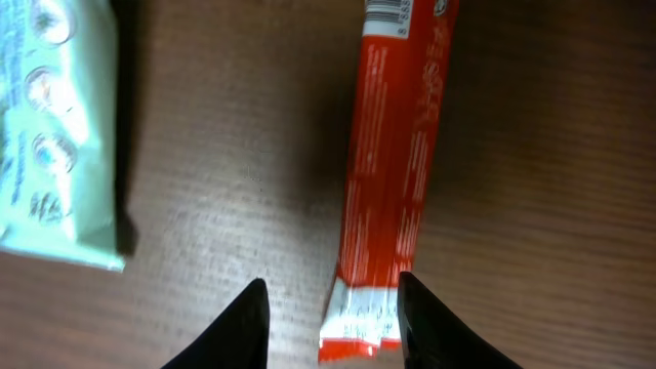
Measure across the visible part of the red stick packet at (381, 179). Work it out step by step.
Real span ≈ 2.7 cm
Edges: (346, 175), (426, 186)
Apparent span = sqrt((426 - 346)^2 + (186 - 175)^2) = 81 px
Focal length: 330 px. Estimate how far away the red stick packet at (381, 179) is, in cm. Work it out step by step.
Depth = focal length * real span / apparent span = 330 * 2.7 / 81 = 11.0 cm
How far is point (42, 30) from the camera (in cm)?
8.8
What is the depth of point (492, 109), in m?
0.116
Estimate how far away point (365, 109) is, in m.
0.105
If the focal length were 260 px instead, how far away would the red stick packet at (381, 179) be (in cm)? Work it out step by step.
Depth = focal length * real span / apparent span = 260 * 2.7 / 81 = 8.7 cm
